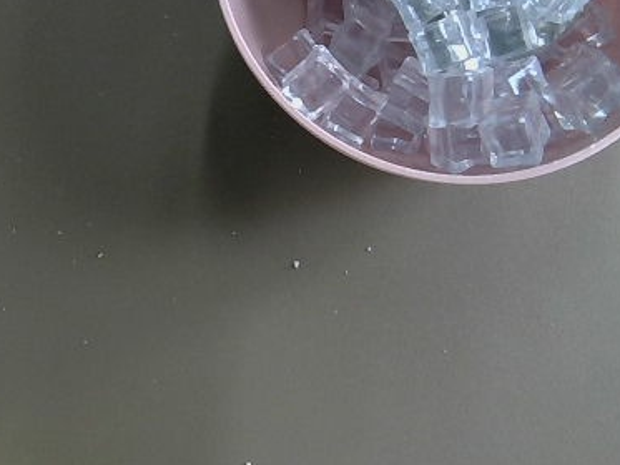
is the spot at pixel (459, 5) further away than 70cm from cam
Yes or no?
no
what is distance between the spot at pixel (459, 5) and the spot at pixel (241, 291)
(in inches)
about 6.7in
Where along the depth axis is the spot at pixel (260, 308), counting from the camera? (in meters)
about 0.382m
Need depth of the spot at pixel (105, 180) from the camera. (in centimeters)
about 38.4cm
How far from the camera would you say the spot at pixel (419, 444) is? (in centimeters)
about 38.0cm
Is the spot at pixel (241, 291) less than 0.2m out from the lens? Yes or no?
no
